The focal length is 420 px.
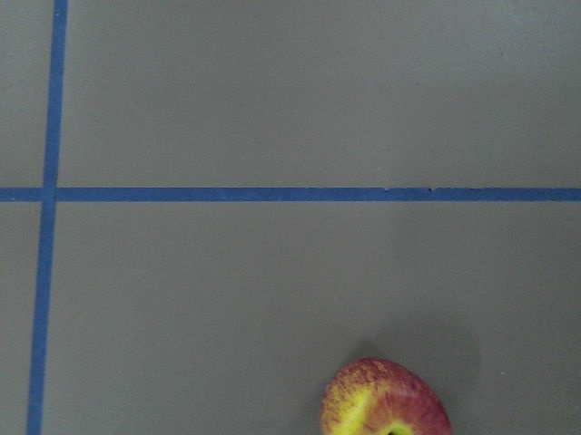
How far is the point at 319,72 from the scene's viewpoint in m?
0.309

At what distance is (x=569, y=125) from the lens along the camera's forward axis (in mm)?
308

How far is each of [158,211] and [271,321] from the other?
4.39 inches

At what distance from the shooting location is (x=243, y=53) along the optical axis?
1.014ft

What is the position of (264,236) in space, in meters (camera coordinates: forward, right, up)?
(0.299, -0.018, -0.012)

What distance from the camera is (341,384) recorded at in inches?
10.78

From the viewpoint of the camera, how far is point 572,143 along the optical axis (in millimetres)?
307

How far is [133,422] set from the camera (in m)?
0.287

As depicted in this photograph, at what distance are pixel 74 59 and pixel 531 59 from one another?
1.104 ft

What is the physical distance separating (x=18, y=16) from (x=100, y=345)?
0.812ft

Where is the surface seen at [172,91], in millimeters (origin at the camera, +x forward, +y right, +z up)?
(306, -85, 93)

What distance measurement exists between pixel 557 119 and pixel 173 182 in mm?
284

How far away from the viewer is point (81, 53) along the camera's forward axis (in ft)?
1.007

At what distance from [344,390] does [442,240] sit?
0.408 feet

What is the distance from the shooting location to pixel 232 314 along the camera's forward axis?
29.4cm

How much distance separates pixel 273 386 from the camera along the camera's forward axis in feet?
0.954

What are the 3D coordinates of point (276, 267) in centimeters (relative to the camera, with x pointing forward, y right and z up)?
(29.8, -1.0, -3.4)

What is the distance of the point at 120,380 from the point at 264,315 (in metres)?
0.108
